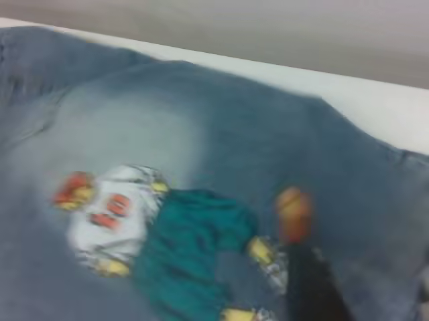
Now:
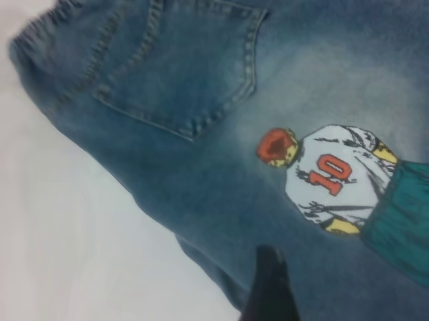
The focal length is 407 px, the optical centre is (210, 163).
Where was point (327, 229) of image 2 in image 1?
[100, 271]
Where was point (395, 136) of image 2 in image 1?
[174, 171]
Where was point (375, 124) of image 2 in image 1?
[160, 163]
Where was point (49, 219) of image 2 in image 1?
out of view
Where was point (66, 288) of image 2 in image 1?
out of view
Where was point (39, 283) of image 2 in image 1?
out of view
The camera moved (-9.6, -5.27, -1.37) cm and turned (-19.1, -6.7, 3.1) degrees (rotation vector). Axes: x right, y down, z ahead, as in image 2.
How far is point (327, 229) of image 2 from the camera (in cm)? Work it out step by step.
Same point in image 1: (100, 271)
Lens distortion: small
Corrected for the turn = (100, 271) rotated by (19.1, 6.7, -3.1) degrees = (155, 136)
Shift in x = 155 − 327 = -172 px
Pixels from centre = 155 − 210 = -55 px
Depth = (focal length × move right − pixels from centre × move ahead) ÷ shift = (407 × (-9.6) − (-55) × (-1.37)) ÷ (-172) = (-3907.2 − 75.35) ÷ (-172) = -3982.55 ÷ (-172) = 23.2 cm
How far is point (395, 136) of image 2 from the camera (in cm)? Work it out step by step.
Same point in image 1: (174, 171)
Lens distortion: small
Corrected for the turn = (174, 171) rotated by (19.1, 6.7, -3.1) degrees = (218, 32)
Shift in x = 218 − 395 = -177 px
Pixels from centre = 218 − 210 = 8 px
Depth = (focal length × move right − pixels from centre × move ahead) ÷ shift = (407 × (-9.6) − 8 × (-1.37)) ÷ (-177) = (-3907.2 − (-10.96)) ÷ (-177) = -3896.24 ÷ (-177) = 22.0 cm
